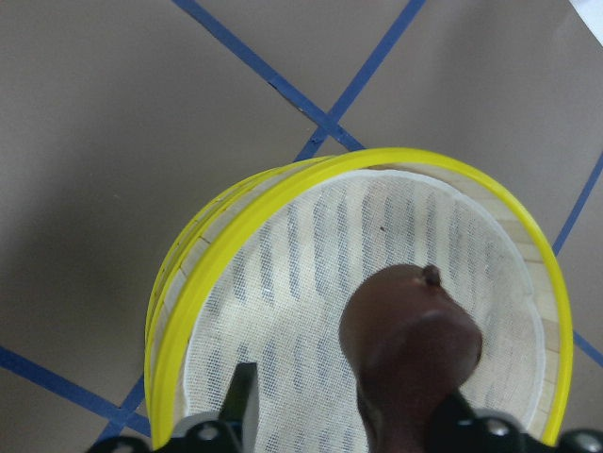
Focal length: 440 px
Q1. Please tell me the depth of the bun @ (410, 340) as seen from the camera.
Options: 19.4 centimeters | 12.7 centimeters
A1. 12.7 centimeters

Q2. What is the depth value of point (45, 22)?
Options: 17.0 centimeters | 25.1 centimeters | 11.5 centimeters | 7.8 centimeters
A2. 25.1 centimeters

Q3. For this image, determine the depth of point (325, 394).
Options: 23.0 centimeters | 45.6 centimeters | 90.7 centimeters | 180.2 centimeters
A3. 23.0 centimeters

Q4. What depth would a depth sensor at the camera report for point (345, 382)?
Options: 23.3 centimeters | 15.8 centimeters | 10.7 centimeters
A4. 23.3 centimeters

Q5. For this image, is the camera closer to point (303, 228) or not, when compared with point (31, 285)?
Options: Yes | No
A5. Yes

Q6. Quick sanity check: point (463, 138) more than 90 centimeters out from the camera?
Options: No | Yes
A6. No

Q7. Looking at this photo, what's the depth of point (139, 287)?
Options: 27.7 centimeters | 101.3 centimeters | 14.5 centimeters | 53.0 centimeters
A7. 27.7 centimeters

